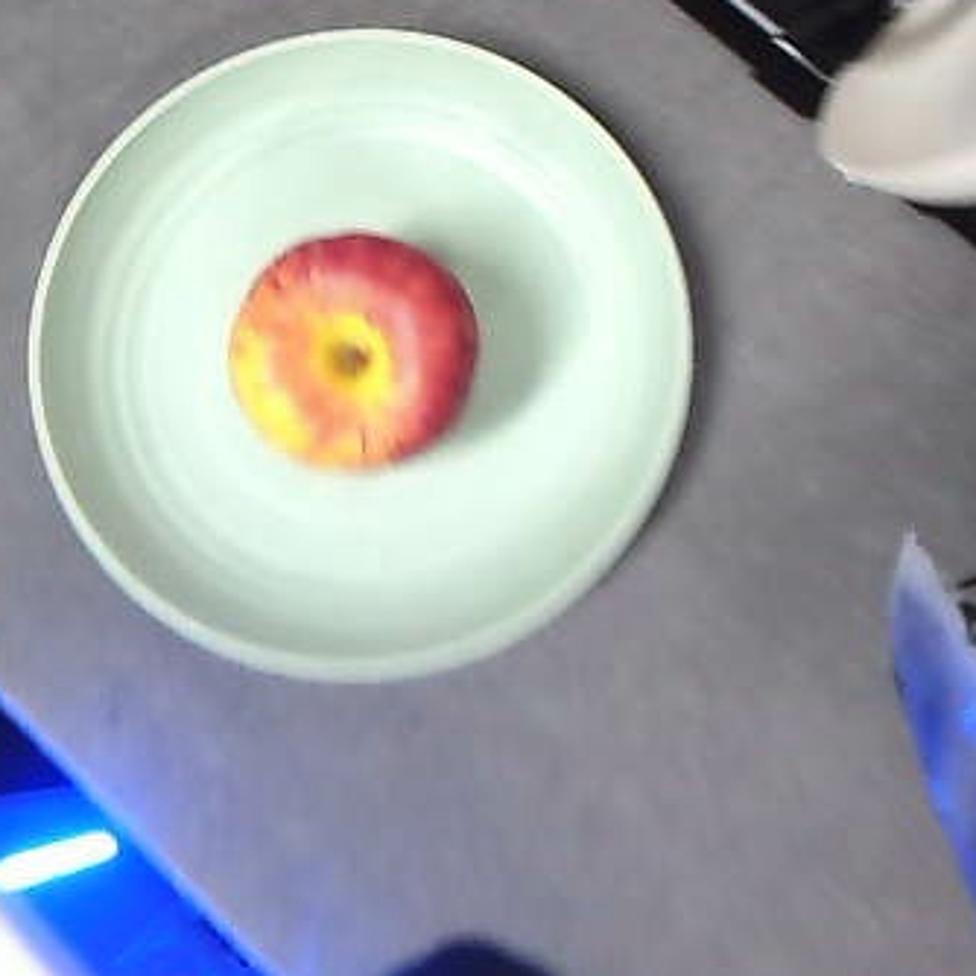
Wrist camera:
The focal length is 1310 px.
For the gripper to distance itself from the apple, does it need to move left or right?
Answer: right
In the image, should the apple move up or down to reach the green plate located at (410, 565)?
Answer: down
Judging by the photo, is the green plate located at (410, 565) left of the gripper fingertips or right of them?
Answer: left
Would the fingertips overshoot the level of the apple were the gripper moved 0.4 m forward along its axis?
Answer: Yes.
